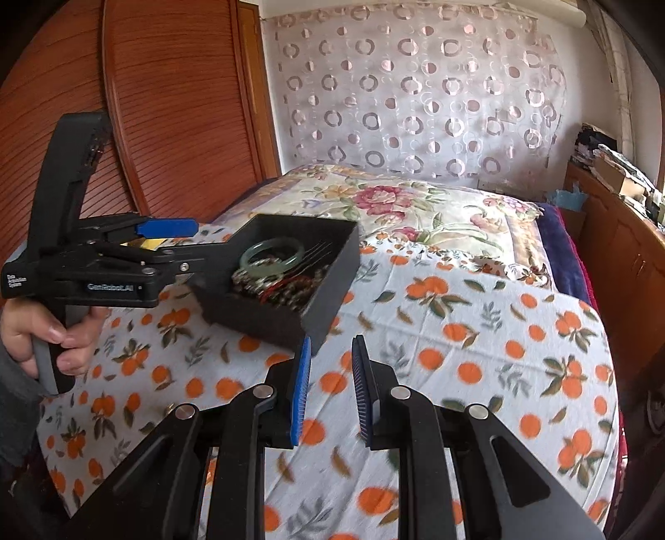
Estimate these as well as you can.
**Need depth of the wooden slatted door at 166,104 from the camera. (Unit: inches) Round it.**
It's 26 in away.

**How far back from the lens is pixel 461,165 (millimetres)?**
I'd estimate 1640 mm.

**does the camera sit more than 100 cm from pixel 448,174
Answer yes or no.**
yes

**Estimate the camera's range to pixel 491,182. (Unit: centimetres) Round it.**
It's 159 cm away.

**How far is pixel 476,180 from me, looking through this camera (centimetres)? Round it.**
166 cm.

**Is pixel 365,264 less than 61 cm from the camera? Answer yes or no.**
yes

